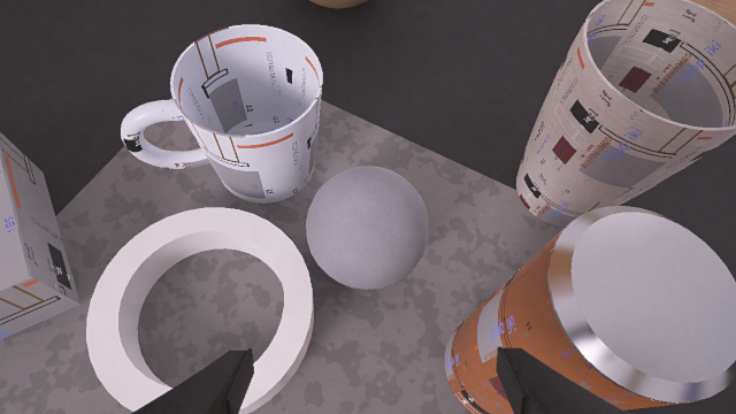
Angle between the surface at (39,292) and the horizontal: 90°
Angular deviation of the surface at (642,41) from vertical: 3°
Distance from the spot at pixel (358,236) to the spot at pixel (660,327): 4.7 inches
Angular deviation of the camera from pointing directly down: 28°
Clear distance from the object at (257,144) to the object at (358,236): 0.8 inches
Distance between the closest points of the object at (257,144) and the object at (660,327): 4.5 inches
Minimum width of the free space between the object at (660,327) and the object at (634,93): 2.2 inches
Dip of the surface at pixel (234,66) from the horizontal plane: 86°
